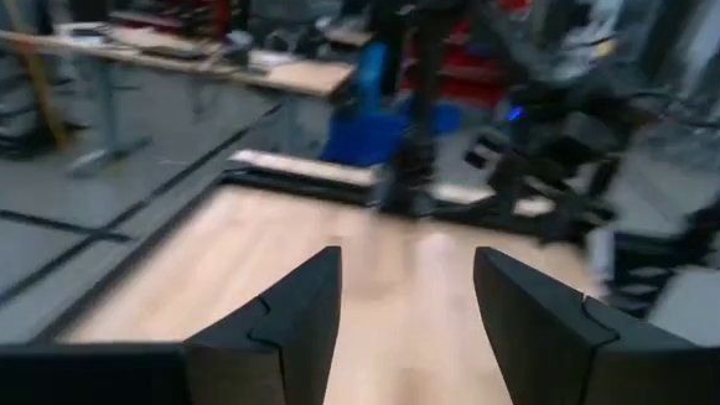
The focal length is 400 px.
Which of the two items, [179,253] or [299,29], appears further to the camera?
[299,29]

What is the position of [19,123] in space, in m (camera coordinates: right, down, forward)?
(-2.179, -0.508, 2.613)

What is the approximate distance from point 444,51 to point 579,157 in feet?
1.149

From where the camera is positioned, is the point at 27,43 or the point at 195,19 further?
the point at 195,19

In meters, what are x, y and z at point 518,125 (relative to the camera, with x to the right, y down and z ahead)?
(0.201, -0.098, 0.500)

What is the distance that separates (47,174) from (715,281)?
4.120 meters

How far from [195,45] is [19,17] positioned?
830 mm

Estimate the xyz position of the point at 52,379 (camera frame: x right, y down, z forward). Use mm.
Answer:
(-27, 16, 37)

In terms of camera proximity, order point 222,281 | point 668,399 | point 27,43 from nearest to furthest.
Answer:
point 668,399 < point 222,281 < point 27,43

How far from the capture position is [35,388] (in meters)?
0.037

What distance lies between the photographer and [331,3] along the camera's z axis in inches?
172.25

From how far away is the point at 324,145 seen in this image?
2.841 metres

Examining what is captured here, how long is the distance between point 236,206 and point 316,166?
0.246 m

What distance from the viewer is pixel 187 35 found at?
8.667 ft

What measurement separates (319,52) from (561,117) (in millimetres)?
2567

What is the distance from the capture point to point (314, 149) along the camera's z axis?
2.878 m

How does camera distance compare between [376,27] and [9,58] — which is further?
[376,27]

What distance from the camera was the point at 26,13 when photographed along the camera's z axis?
211.2cm

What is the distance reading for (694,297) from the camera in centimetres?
211.7

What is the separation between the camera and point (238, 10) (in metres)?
4.100

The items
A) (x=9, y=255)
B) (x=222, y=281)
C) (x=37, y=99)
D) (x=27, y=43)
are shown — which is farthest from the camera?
(x=37, y=99)

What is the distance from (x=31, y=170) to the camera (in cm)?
253.2

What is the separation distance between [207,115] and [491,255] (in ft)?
11.775
